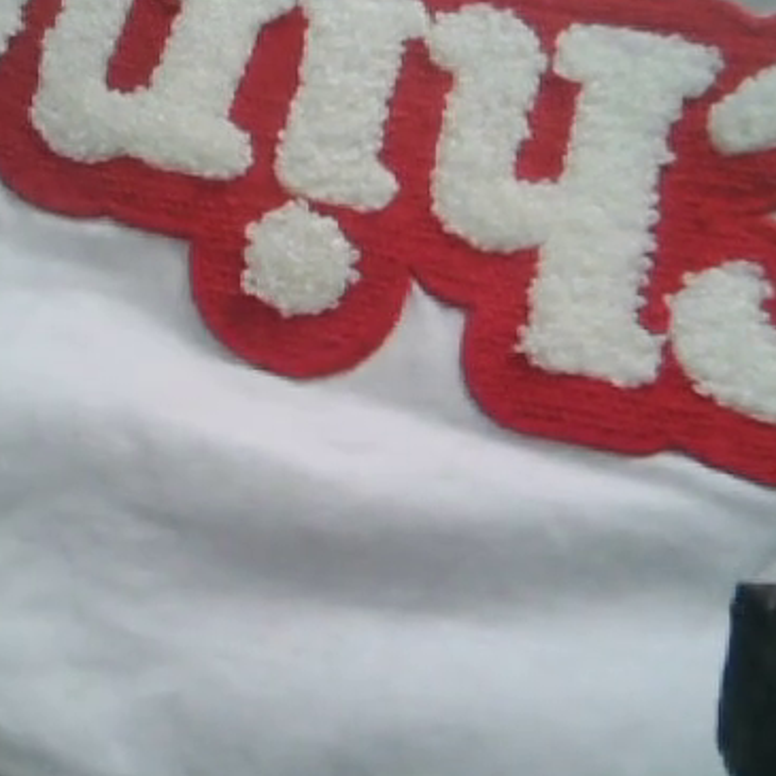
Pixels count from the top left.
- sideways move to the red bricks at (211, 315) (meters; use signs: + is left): No red bricks visible.
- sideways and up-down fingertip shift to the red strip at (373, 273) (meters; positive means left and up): (-0.011, 0.026)
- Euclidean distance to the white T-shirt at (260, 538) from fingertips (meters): 0.048
